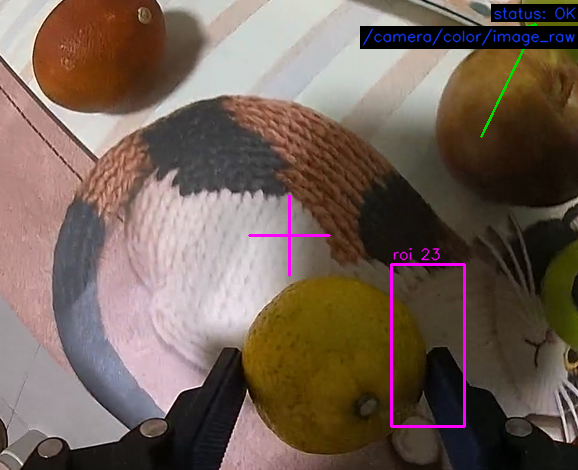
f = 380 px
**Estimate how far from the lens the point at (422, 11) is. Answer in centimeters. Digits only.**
15.0

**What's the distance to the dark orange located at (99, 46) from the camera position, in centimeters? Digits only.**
10.6

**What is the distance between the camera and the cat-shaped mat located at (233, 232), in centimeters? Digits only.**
14.5

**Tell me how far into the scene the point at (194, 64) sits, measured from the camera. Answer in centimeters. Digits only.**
15.0

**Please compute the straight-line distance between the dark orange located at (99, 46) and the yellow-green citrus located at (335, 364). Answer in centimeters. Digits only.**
12.6

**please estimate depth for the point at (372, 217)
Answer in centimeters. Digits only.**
14.5

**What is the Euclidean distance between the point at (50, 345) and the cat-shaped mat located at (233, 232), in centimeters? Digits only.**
10.4

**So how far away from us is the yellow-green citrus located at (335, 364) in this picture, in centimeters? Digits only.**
8.8

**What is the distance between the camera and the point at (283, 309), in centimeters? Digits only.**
10.4

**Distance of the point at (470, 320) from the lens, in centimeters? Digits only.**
14.1

